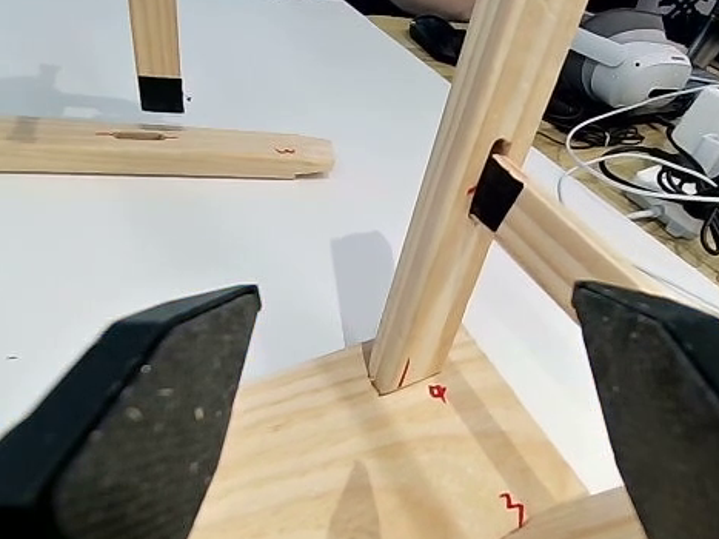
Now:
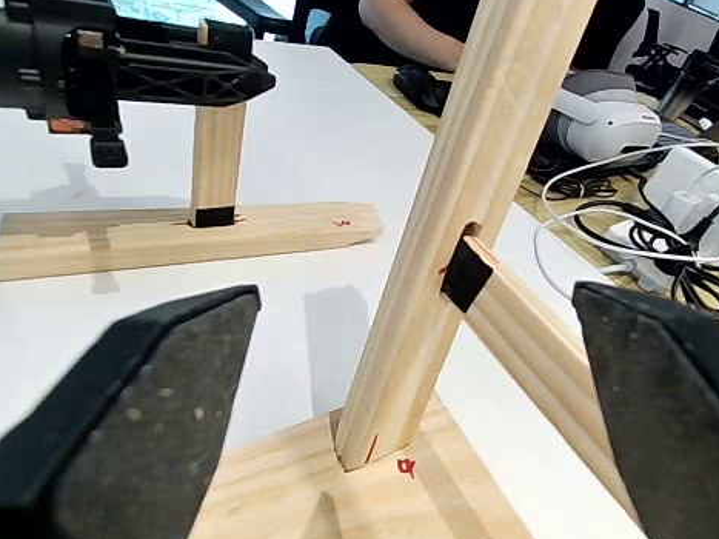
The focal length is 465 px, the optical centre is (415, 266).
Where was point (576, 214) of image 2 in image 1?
[602, 160]
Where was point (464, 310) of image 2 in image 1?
[494, 229]
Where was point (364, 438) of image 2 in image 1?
[396, 363]
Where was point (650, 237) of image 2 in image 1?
[679, 182]
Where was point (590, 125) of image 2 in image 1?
[616, 68]
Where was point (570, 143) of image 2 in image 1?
[594, 89]
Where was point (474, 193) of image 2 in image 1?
[503, 106]
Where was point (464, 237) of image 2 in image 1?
[493, 155]
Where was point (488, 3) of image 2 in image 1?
out of view
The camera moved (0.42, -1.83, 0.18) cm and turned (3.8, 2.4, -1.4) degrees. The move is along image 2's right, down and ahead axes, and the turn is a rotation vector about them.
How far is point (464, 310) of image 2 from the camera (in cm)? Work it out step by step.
Match in image 1: (494, 229)
Lens distortion: small
With the camera's turn undone = (494, 229) rotated by (-3.8, -2.4, 1.4) degrees = (474, 262)
Parallax in y = 262 - 310 = -48 px
Pixels from centre = 262 - 266 = -4 px
Depth = (focal length · move down - pixels from centre · move ahead) / parallax = (465 · (-1.83) - (-4) · 0.18) / (-48) = (-850.95 - (-0.72)) / (-48) = -850.23 / (-48) = 17.7 cm
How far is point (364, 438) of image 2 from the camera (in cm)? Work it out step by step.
Match in image 1: (396, 363)
Lens distortion: small
With the camera's turn undone = (396, 363) rotated by (-3.8, -2.4, 1.4) degrees = (373, 395)
Parallax in y = 395 - 438 = -43 px
Pixels from centre = 395 - 266 = 129 px
Depth = (focal length · move down - pixels from centre · move ahead) / parallax = (465 · (-1.83) - 129 · 0.18) / (-43) = (-850.95 - 23.22) / (-43) = -874.17 / (-43) = 20.3 cm
